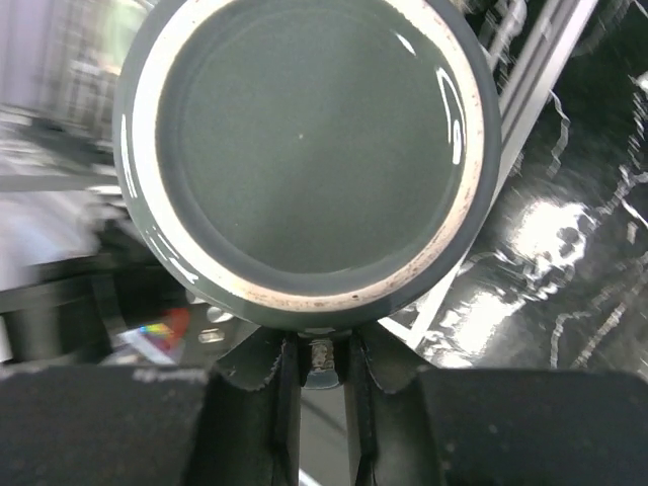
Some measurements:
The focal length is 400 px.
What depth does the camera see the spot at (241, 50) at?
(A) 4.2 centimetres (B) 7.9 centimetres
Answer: (B) 7.9 centimetres
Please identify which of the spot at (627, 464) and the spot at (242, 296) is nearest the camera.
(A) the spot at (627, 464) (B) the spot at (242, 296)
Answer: (A) the spot at (627, 464)
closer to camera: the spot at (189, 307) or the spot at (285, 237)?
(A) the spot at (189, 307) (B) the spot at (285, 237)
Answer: (B) the spot at (285, 237)
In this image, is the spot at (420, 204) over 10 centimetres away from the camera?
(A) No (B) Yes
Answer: (A) No
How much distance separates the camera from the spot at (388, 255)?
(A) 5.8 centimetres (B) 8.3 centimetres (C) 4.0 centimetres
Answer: (B) 8.3 centimetres
